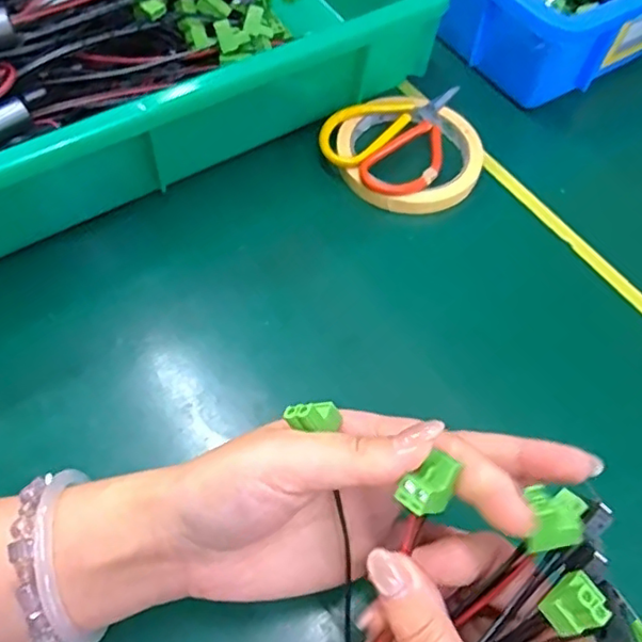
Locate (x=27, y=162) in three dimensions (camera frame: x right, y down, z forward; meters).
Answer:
(-0.144, -0.078, 0.308)

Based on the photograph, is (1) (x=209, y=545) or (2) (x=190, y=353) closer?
(1) (x=209, y=545)

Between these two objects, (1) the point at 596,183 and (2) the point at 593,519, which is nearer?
(2) the point at 593,519

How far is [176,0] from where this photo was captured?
36.1 centimetres

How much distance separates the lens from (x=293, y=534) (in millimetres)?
224

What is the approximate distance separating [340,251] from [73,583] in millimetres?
236

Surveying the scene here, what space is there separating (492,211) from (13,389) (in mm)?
299

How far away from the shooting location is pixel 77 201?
0.363m

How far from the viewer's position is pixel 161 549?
21.6 cm

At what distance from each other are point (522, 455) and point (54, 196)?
0.277 m

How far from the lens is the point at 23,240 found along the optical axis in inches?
14.35

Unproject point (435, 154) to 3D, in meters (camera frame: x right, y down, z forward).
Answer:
(0.074, -0.108, 0.405)

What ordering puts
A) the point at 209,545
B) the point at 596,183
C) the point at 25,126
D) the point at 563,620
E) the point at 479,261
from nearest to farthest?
the point at 563,620 → the point at 209,545 → the point at 25,126 → the point at 479,261 → the point at 596,183

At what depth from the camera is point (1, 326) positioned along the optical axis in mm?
342

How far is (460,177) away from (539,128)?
100mm

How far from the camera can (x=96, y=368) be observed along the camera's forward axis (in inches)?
13.22

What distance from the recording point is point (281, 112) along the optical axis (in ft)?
1.310

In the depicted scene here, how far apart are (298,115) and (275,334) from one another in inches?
6.11

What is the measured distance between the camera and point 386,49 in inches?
15.69

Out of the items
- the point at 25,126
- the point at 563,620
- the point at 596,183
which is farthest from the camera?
the point at 596,183

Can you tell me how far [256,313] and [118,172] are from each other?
0.373 feet

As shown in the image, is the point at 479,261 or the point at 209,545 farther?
the point at 479,261

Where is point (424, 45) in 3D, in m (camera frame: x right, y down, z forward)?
(0.071, -0.187, 0.425)
